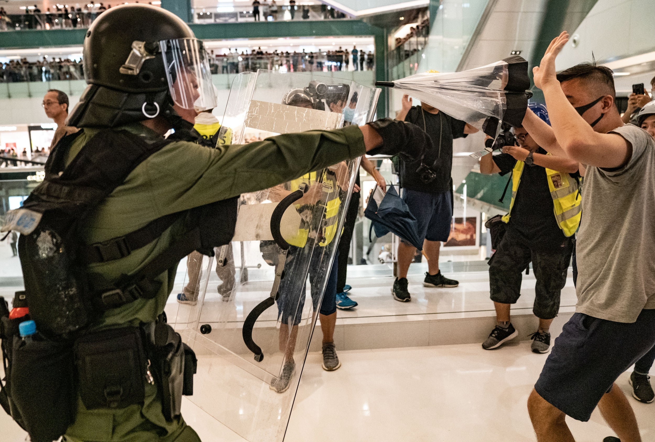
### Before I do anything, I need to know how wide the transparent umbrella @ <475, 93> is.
0.28 m

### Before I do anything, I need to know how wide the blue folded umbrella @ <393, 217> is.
0.27 m

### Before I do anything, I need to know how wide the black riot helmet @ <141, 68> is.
0.29 m

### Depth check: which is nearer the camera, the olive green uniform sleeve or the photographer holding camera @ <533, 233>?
the olive green uniform sleeve

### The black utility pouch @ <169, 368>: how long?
0.25 m

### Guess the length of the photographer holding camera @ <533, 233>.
1.36 m

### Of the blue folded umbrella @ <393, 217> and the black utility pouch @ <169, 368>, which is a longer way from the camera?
the blue folded umbrella

